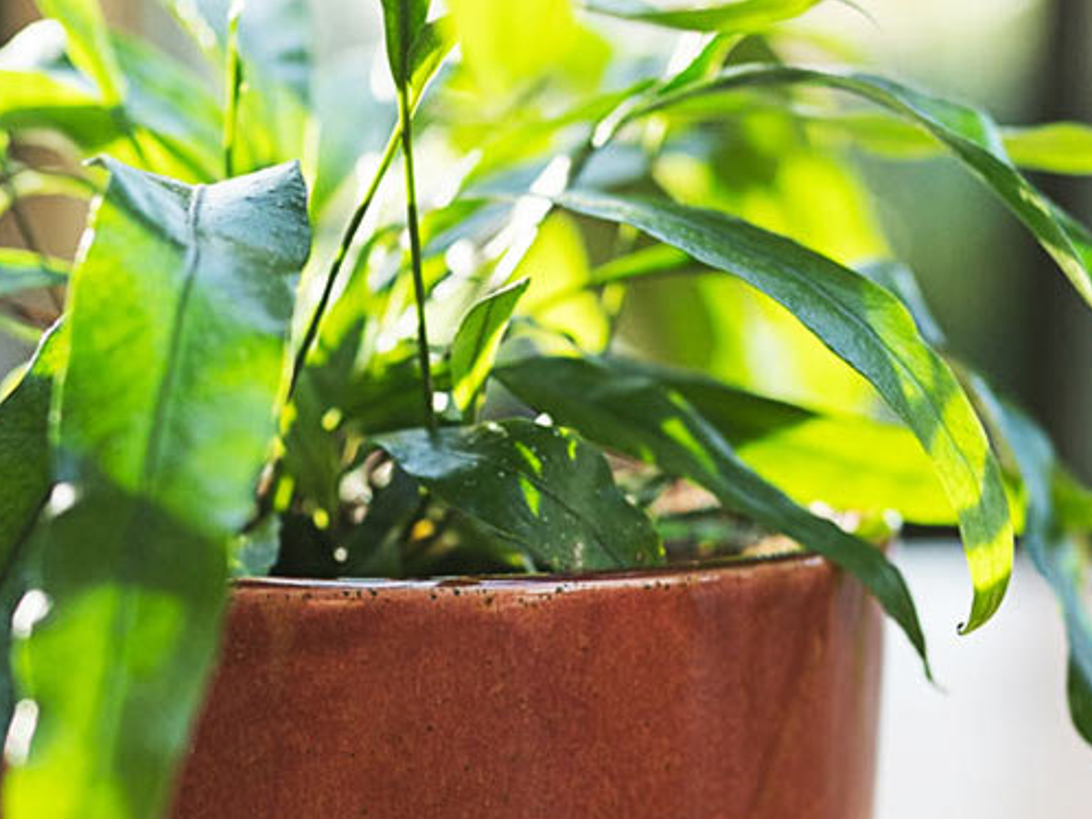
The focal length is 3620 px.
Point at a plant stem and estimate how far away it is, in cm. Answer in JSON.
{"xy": [416, 248], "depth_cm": 47.6}
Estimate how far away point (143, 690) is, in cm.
38.8
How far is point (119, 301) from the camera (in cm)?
41.6
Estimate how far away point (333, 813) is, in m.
0.477
